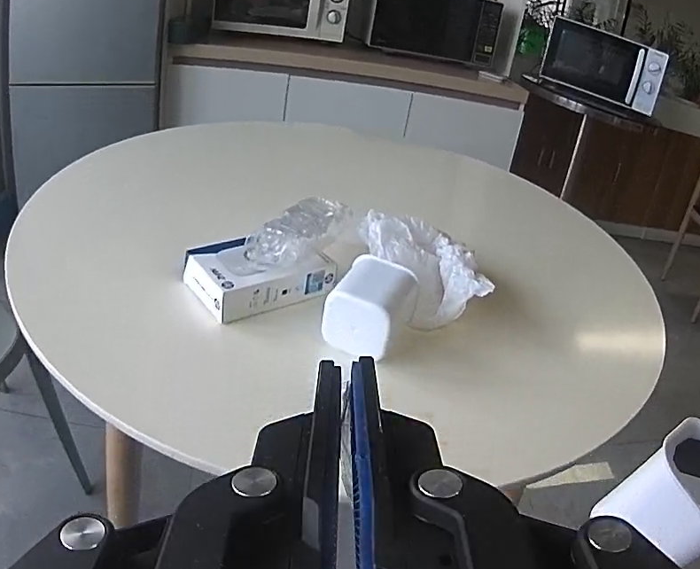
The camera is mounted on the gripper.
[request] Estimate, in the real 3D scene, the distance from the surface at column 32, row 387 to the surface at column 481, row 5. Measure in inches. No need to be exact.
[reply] 70 inches.
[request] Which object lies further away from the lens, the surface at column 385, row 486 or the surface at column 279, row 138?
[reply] The surface at column 279, row 138.
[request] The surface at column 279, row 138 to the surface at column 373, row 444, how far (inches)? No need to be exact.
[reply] 32 inches.
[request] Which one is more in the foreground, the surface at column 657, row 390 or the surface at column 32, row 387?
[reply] The surface at column 32, row 387.
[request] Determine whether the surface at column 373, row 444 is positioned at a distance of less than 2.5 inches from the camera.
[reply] No.
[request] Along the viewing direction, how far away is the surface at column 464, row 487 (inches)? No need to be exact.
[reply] 3 inches.
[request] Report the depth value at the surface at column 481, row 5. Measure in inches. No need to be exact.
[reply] 63 inches.
